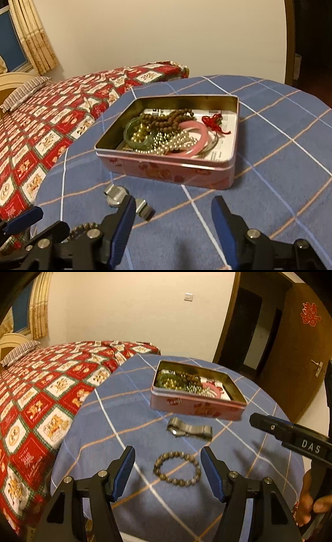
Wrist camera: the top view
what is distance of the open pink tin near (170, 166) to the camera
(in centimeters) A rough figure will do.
Depth: 20 centimeters.
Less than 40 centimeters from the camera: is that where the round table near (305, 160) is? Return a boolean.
True
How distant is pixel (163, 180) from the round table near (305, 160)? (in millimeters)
They're about 204 millimeters apart.
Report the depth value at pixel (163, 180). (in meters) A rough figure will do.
Its depth is about 0.23 meters.
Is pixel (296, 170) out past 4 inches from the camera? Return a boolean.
True
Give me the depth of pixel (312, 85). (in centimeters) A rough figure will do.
Around 150 centimeters.
